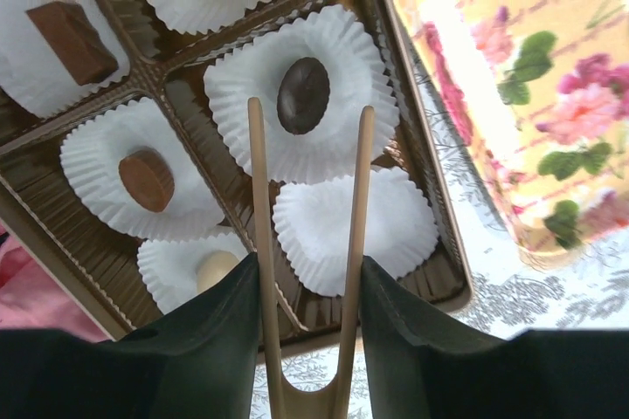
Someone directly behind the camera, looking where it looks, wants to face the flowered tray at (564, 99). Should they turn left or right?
right
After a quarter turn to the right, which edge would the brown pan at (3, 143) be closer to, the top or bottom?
top
